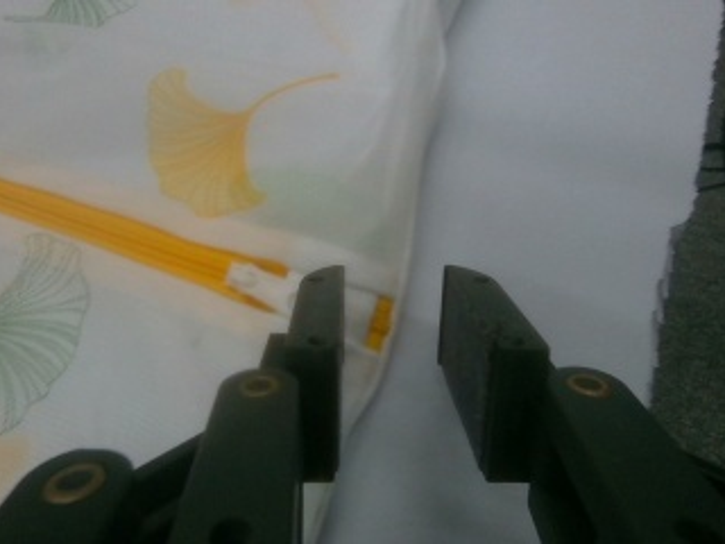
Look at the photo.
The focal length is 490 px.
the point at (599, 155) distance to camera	153 millimetres
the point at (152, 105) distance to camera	168 millimetres
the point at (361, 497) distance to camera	125 millimetres
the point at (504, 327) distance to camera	77 millimetres
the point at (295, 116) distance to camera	159 millimetres
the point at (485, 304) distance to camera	84 millimetres
